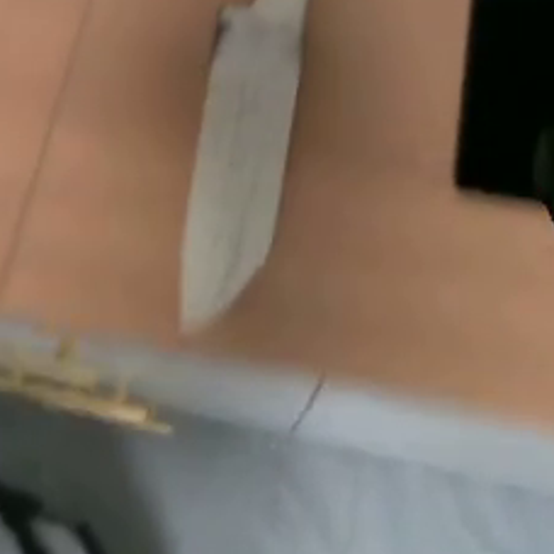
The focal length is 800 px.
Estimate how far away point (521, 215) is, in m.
0.375
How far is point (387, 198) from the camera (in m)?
0.383
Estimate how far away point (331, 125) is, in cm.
40.0
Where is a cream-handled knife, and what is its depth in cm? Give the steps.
Location: (253, 71)
Edge pixels: (211, 74), (297, 88)
Span in pixels = √((297 − 211)² + (88 − 74)²) = 87 px
Actual span ≈ 4.4 cm
Depth = focal length × actual span ÷ span in pixels = 800 × 4.4 ÷ 87 = 40.5 cm
